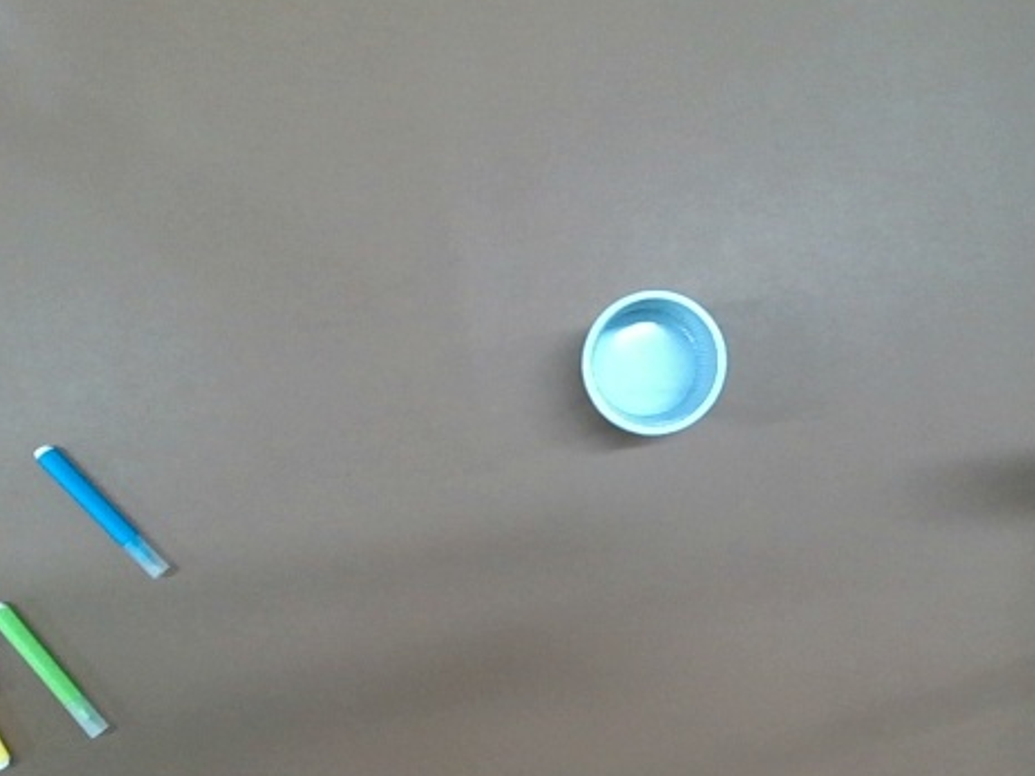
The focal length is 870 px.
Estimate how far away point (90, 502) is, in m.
0.66
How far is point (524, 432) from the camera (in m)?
0.65
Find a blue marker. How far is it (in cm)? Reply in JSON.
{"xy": [50, 457], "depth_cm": 66.0}
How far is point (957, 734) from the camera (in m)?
0.67
